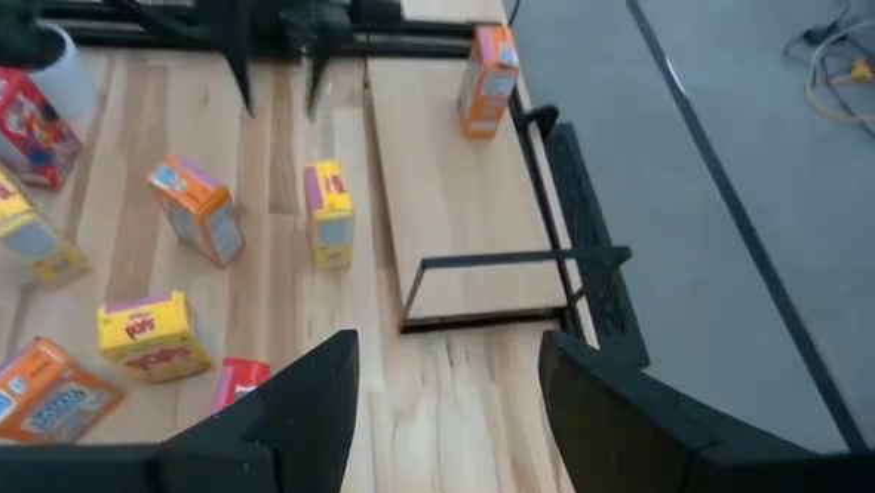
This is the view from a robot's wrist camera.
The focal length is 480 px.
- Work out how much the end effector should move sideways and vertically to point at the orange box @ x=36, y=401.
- Approximately 308 millimetres left and 175 millimetres down.
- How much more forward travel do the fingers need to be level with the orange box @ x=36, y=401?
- 225 millimetres.
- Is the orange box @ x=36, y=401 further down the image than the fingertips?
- Yes.
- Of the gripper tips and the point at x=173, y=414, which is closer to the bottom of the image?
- The point at x=173, y=414 is nearer the bottom of the image than the gripper tips.
